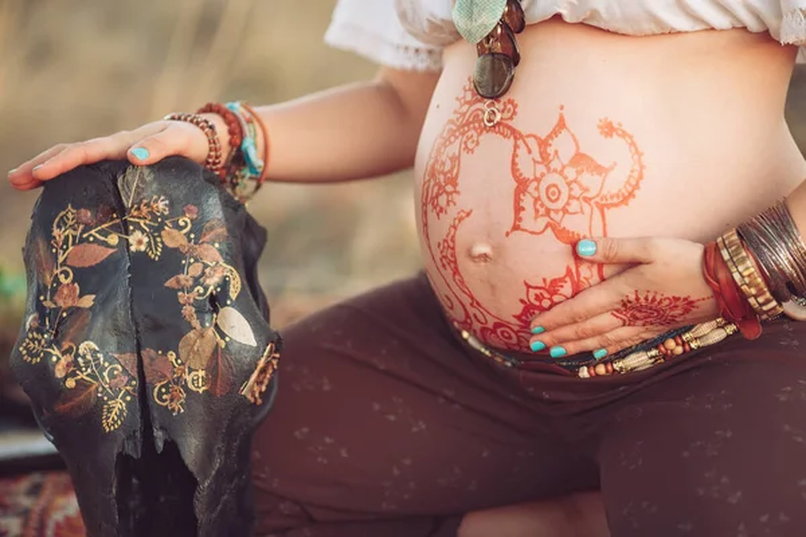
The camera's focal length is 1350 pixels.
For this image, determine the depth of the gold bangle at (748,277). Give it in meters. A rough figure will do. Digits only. 0.94
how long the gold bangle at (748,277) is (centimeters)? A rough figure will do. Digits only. 7
